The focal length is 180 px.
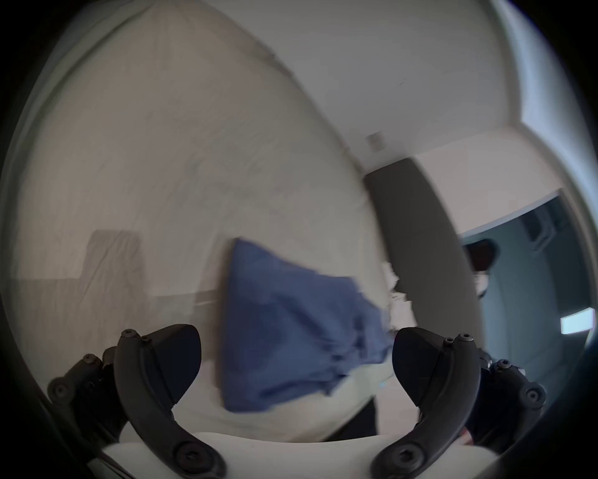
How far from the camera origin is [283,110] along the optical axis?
1.290 feet

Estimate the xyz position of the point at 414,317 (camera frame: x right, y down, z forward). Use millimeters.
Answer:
(613, 410, 761)

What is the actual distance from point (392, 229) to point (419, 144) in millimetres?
842

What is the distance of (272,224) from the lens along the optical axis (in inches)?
8.74

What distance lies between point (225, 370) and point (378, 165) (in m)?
1.683

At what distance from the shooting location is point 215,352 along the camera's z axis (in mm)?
112

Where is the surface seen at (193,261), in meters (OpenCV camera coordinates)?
(-0.084, 0.017, 0.124)

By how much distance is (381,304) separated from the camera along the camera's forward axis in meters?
0.589

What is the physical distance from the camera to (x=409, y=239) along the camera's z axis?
97.4 cm

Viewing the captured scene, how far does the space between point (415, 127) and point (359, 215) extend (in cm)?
109.6

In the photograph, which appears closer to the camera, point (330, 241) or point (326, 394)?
point (326, 394)

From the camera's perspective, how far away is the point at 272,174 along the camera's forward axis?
0.257 m

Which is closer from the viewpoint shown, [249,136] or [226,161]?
[226,161]

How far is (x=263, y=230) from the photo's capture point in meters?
0.205

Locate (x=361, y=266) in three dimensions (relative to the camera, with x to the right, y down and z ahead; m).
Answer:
(0.183, 0.077, 0.496)

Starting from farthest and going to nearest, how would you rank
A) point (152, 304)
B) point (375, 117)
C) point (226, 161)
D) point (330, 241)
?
point (375, 117)
point (330, 241)
point (226, 161)
point (152, 304)

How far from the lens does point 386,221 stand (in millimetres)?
1134

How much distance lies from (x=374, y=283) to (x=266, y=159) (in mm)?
521

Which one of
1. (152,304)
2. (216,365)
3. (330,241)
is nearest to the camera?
(152,304)

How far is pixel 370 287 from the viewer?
51.6 cm

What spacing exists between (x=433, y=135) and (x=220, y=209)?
67.01 inches

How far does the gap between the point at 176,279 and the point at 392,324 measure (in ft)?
3.054

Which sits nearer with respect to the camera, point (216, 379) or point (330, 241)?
point (216, 379)
